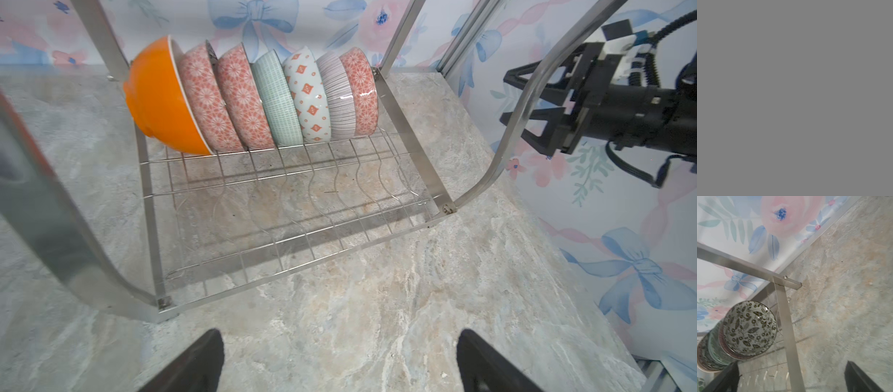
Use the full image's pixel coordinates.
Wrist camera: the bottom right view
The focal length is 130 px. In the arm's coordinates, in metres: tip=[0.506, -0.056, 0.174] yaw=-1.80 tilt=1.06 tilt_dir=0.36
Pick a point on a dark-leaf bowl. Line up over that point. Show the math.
Dark-leaf bowl: pixel (750, 327)
Going straight down, the gripper lands at: (861, 354)
Error right in the image ~ -0.230 m
Error up in the image ~ 0.054 m
Image right, in the arm's axes = (cos(yaw), sin(yaw)) = (cos(-1.80), sin(-1.80)) = (-0.227, -0.974)
Image up, in the arm's axes = (-sin(yaw), cos(yaw)) = (0.974, -0.227)
Move = error right * image right + error up * image up = -0.230 * (-0.227, -0.974) + 0.054 * (0.974, -0.227) = (0.105, 0.212) m
Goal = tip + move = (0.506, -0.056) + (0.105, 0.212) = (0.611, 0.156) m
Length of the move = sqrt(0.105**2 + 0.212**2) = 0.237 m
Lined up to begin with (within 0.02 m)? 0.237 >= 0.02, so no
